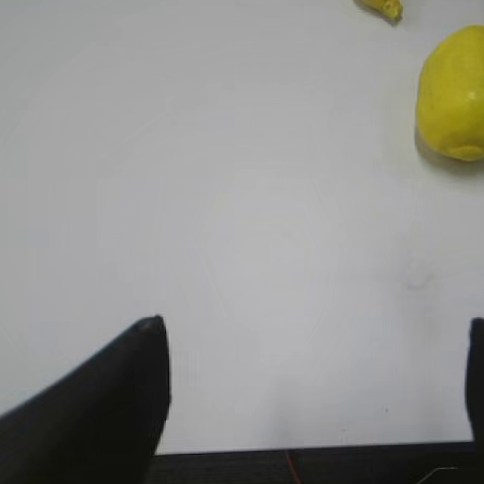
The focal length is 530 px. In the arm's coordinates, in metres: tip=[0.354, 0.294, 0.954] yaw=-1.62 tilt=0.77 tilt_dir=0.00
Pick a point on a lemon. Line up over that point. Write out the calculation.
Lemon: pixel (472, 77)
Going straight down, the gripper lands at: (328, 413)
Error right in the picture ≈ 0.086 m
Error up in the picture ≈ 0.181 m
Picture right, in the arm's axes = (cos(yaw), sin(yaw)) = (cos(-1.62), sin(-1.62)) = (-0.049, -0.999)
Picture up, in the arm's axes = (-sin(yaw), cos(yaw)) = (0.999, -0.049)
Move = error right × picture right + error up × picture up = 0.086 × (-0.049, -0.999) + 0.181 × (0.999, -0.049) = (0.177, -0.095) m
New position = tip + move = (0.354, 0.294) + (0.177, -0.095) = (0.531, 0.199) m
Distance to move = √(0.177² + (-0.095)²) = 0.201 m
Lined up before moving (within 0.02 m)? 0.201 ≥ 0.02, so no
